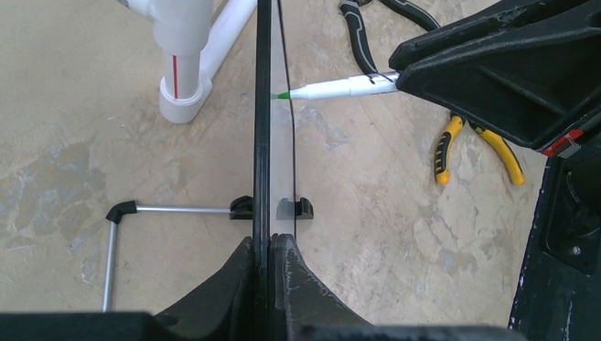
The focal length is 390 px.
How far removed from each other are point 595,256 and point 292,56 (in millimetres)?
404

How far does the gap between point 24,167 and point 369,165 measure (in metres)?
0.31

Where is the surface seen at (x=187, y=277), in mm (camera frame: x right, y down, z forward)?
(-92, 87, 318)

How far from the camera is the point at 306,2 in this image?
441mm

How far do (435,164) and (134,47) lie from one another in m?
0.32

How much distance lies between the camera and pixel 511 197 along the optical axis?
44.8cm

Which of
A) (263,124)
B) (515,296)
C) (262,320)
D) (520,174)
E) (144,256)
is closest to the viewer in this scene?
(262,320)

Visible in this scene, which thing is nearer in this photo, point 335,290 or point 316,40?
point 335,290

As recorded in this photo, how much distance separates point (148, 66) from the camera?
363 millimetres

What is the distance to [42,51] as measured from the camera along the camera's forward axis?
337 millimetres

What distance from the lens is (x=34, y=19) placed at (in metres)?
0.34

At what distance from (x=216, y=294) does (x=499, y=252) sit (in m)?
0.41

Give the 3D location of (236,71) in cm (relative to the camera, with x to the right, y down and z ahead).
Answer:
(-6.4, -9.7, 39.0)

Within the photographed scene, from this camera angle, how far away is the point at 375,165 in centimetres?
40.4

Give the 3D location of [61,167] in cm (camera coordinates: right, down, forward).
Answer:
(-19.5, -0.3, 31.4)

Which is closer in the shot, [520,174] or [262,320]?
[262,320]

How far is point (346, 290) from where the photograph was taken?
35.6cm

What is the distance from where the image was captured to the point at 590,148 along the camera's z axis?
0.45 meters

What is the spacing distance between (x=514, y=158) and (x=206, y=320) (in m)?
0.46

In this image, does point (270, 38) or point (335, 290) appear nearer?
point (270, 38)

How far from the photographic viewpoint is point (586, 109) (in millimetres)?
182

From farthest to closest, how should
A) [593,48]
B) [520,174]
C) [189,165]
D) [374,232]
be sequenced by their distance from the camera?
[520,174] > [374,232] > [189,165] > [593,48]

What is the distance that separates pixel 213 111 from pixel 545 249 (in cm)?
38.3
